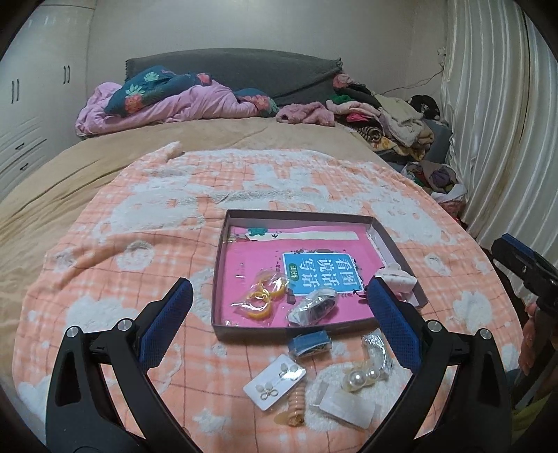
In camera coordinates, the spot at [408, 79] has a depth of 167.5 centimeters.
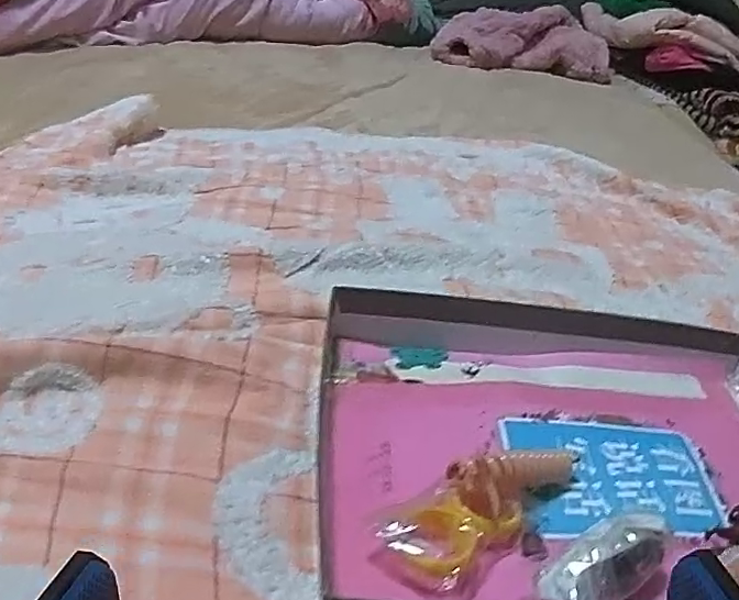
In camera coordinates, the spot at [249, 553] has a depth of 27.5 centimeters.
